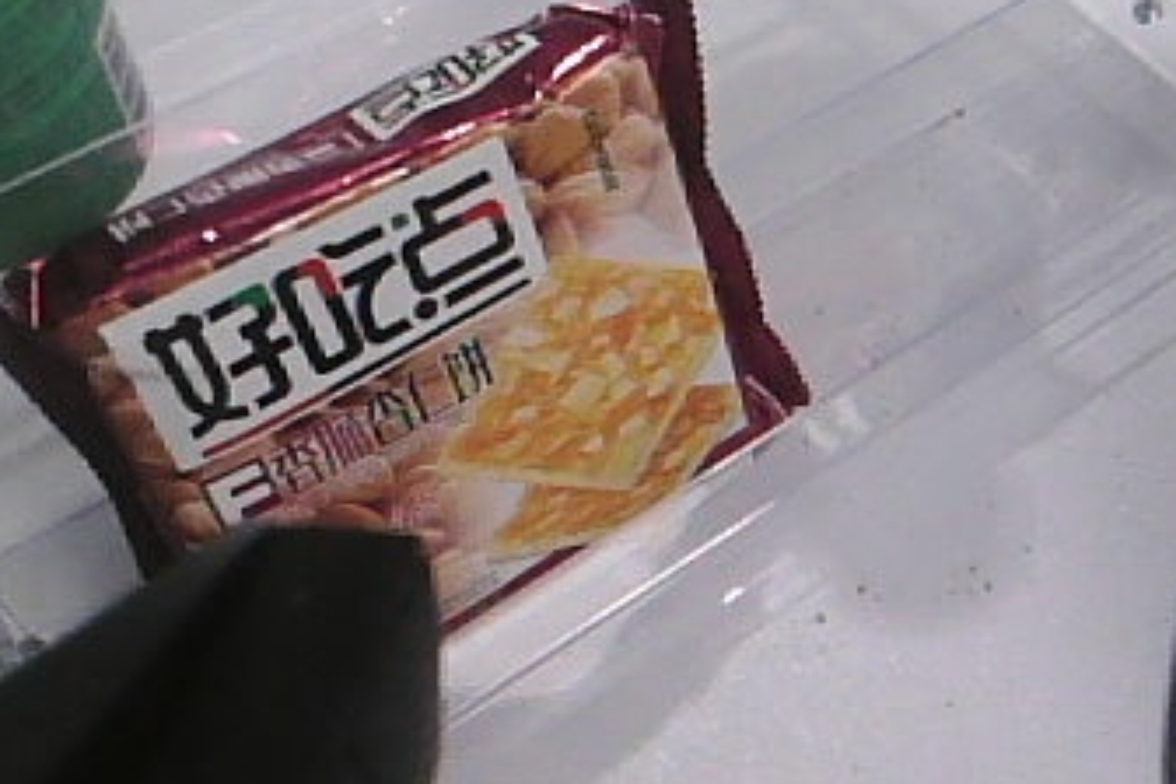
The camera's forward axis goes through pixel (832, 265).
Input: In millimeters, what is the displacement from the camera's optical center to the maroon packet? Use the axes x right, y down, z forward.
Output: [-74, 10, 342]
